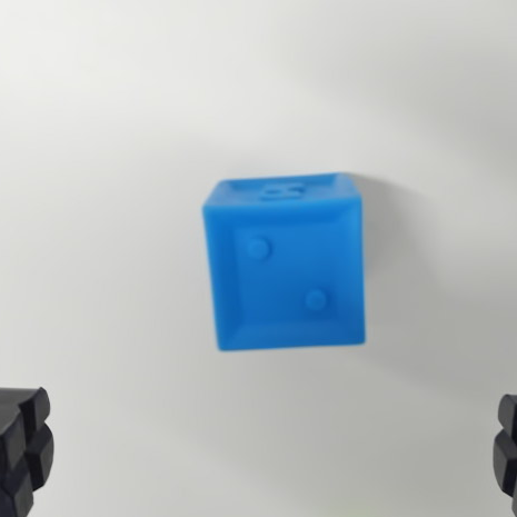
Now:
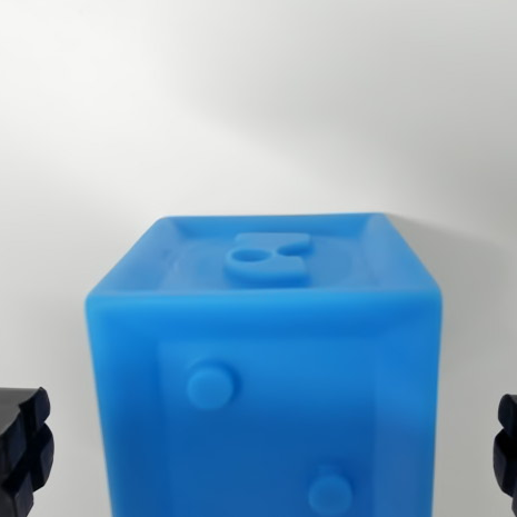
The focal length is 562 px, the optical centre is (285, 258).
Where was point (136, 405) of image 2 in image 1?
[223, 258]
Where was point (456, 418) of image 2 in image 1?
[394, 294]
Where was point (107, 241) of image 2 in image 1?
[191, 194]
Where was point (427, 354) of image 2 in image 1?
[356, 228]
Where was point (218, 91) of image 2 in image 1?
[251, 108]
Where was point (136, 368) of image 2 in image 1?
[224, 239]
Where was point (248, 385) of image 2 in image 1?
[275, 247]
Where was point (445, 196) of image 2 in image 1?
[379, 162]
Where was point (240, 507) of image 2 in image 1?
[273, 308]
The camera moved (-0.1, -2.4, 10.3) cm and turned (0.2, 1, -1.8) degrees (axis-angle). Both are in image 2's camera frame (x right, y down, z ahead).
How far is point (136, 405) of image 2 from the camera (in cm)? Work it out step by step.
Same point in image 1: (223, 258)
Lens distortion: small
Corrected for the turn = (223, 258) rotated by (-0.2, -1, 1.8) degrees = (213, 258)
Shift in y = 258 - 405 = -147 px
Pixels from centre = 258 - 258 = 0 px
Depth = (focal length * move down - pixels from centre * move ahead) / shift = (562 * (-2.4) - 0 * 10.3) / (-147) = (-1348.8 - 0) / (-147) = -1348.8 / (-147) = 9.2 cm
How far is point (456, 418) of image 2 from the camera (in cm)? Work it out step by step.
Same point in image 1: (394, 294)
Lens distortion: small
Corrected for the turn = (394, 294) rotated by (-0.2, -1, 1.8) degrees = (383, 299)
Shift in y = 299 - 418 = -119 px
Pixels from centre = 299 - 258 = 41 px
Depth = (focal length * move down - pixels from centre * move ahead) / shift = (562 * (-2.4) - 41 * 10.3) / (-119) = (-1348.8 - 422.3) / (-119) = -1771.1 / (-119) = 14.9 cm
